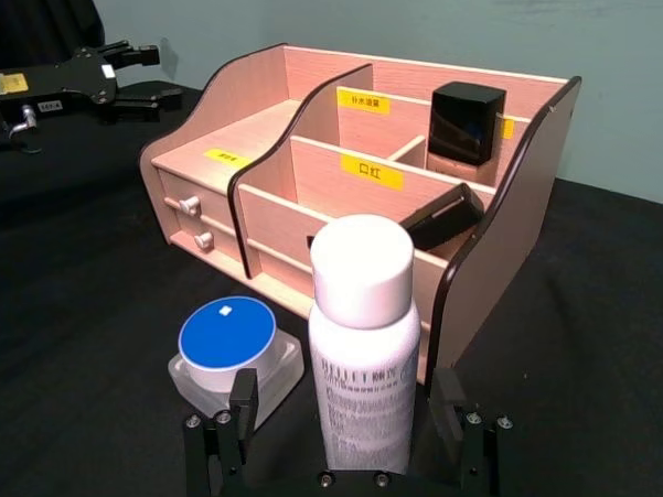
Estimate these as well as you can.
### Camera-wise, the jar at (230, 339) or the table at (84, 312), which is closer?
jar

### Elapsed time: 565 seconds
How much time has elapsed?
The elapsed time is 565 seconds.

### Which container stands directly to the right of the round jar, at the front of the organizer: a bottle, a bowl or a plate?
Bottle

### Assess if the box at (504, 233) is at a larger distance from the camera than the bottle at (363, 333). Yes or no?
yes

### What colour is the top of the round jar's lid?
The top of the jar's lid is blue.

### I'd like the distance from the camera to the spot at (431, 46). I need it in centimetres. A rough figure will do.
48

### The spot at (20, 23) — depth? I need it in centimetres. A rough figure will do.
84

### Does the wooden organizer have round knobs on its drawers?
Yes, the drawers have round knobs.

